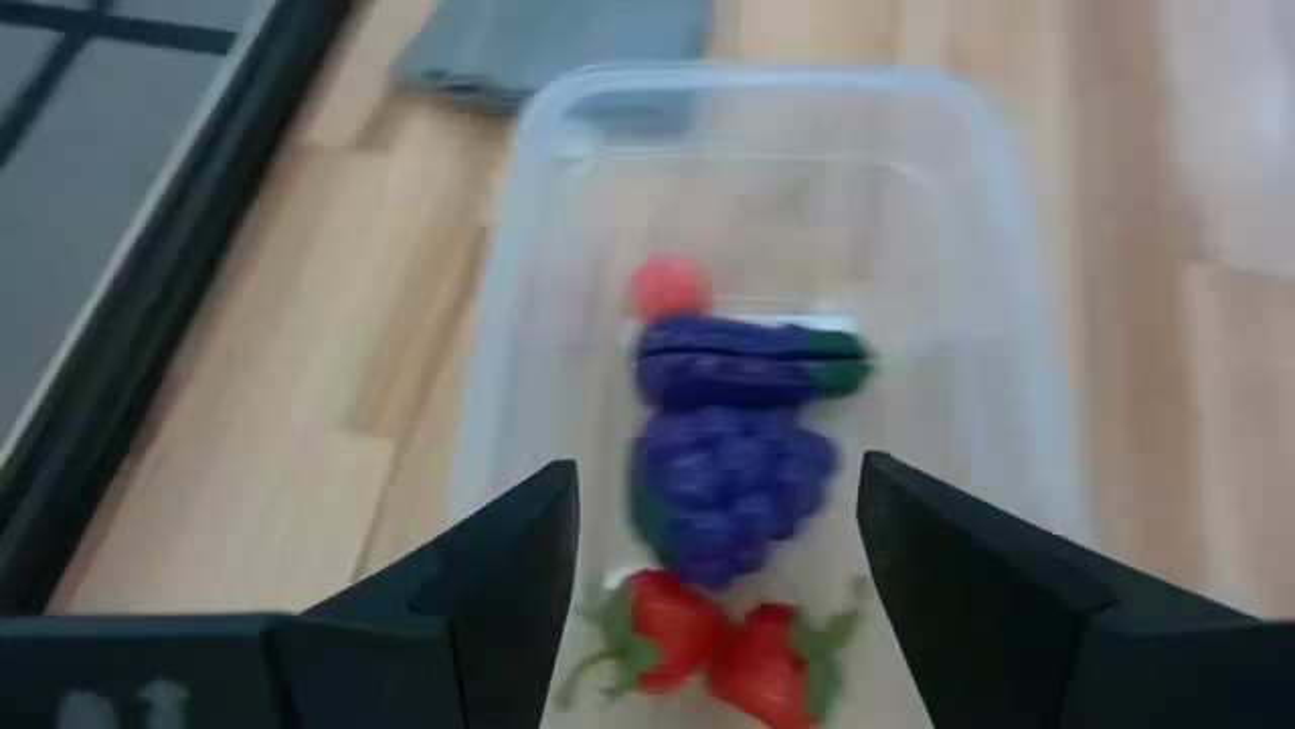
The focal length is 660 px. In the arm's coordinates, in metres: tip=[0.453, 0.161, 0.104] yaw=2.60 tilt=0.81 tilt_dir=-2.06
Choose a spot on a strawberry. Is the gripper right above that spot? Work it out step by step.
Strawberry: pixel (662, 626)
Going straight down, the gripper lands at: (708, 552)
Gap right in the image ≈ -0.012 m
Gap up in the image ≈ -0.015 m
Image right, in the arm's axes = (cos(yaw), sin(yaw)) = (cos(2.60), sin(2.60)) = (-0.857, 0.516)
Image up, in the arm's axes = (-sin(yaw), cos(yaw)) = (-0.516, -0.857)
Move = gap right × image right + gap up × image up = -0.012 × (-0.857, 0.516) + (-0.015) × (-0.516, -0.857) = (0.018, 0.007) m
Target = tip + move = (0.453, 0.161) + (0.018, 0.007) = (0.471, 0.168) m
Length of the move = √(0.018² + 0.007²) = 0.019 m
Lined up (within 0.02 m)? 0.019 < 0.02, so yes
